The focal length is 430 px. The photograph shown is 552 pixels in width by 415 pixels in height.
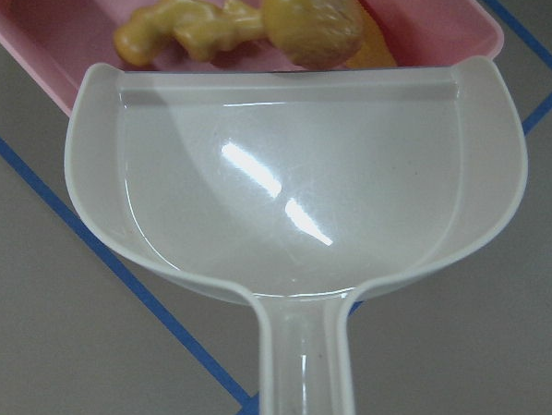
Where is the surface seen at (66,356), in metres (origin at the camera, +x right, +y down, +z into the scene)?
(-0.169, 0.120, 0.344)

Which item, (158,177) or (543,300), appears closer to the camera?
(158,177)

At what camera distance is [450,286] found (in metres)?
0.36

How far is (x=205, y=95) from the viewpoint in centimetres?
25.0

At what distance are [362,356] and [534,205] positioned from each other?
199mm

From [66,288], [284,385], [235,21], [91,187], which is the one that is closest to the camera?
[284,385]

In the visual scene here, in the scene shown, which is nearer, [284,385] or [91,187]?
[284,385]

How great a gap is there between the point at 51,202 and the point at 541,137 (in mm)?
424

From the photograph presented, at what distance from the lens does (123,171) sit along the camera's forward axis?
23.1 cm

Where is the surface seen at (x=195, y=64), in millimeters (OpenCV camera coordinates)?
(-68, -121, 363)

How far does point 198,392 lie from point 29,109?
0.896ft

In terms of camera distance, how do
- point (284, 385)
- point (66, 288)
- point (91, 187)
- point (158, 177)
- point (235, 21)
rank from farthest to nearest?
point (66, 288) → point (235, 21) → point (158, 177) → point (91, 187) → point (284, 385)

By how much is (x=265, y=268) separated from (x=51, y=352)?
235mm

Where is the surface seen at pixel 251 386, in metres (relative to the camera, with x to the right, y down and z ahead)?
(-0.020, 0.146, 0.347)

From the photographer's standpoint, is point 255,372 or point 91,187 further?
point 255,372

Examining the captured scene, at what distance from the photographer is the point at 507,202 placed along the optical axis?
19.3cm

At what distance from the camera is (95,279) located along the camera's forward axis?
35.0cm

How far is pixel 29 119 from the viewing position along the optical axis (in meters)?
0.36

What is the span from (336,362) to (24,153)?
0.33 m

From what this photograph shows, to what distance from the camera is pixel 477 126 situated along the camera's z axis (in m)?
0.23

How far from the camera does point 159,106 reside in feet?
0.82

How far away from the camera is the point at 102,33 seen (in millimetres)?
363

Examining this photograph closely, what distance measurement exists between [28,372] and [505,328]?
1.299 feet
